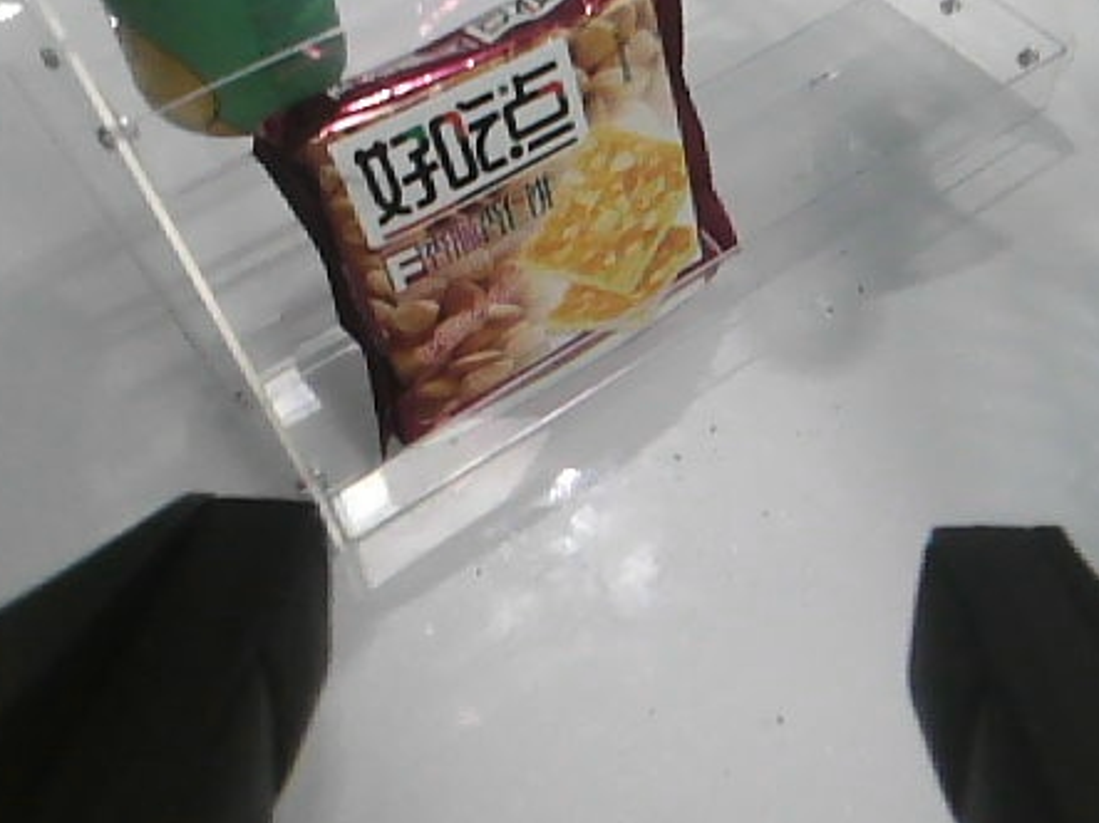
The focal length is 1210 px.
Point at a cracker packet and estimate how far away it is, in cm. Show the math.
Position in the image: (502, 197)
Edge pixels: (330, 282), (693, 111)
Size in pixels = √((693 - 330)² + (282 - 111)²) = 401 px
Real size ≈ 13.6 cm
Depth = focal length × real size / size in pixels = 1210 × 13.6 / 401 = 41.0 cm
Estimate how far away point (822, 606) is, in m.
0.386
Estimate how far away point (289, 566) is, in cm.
10.1
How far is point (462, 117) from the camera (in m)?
0.360
